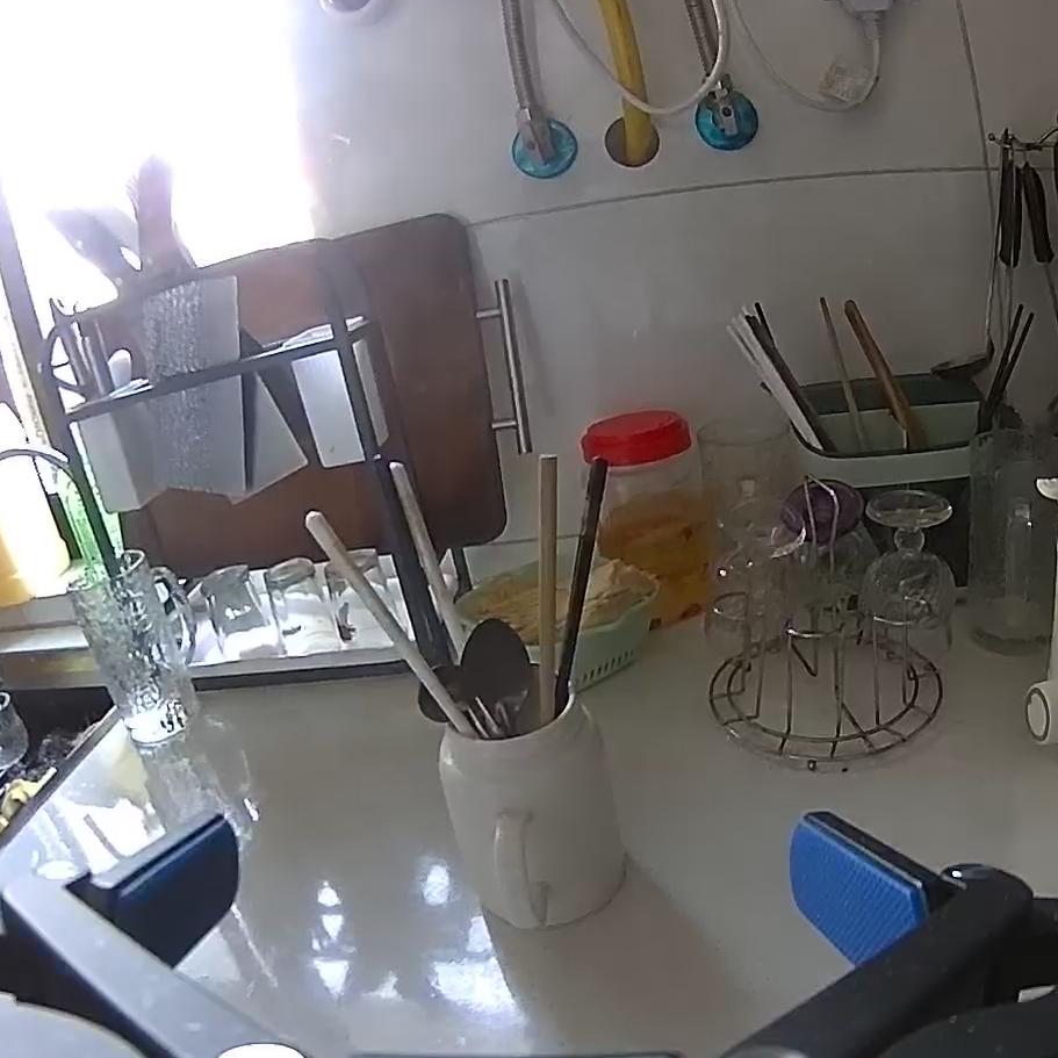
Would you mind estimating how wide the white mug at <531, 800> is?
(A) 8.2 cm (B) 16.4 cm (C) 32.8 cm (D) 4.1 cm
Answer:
(A) 8.2 cm
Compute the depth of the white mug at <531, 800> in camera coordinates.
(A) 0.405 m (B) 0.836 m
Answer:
(A) 0.405 m
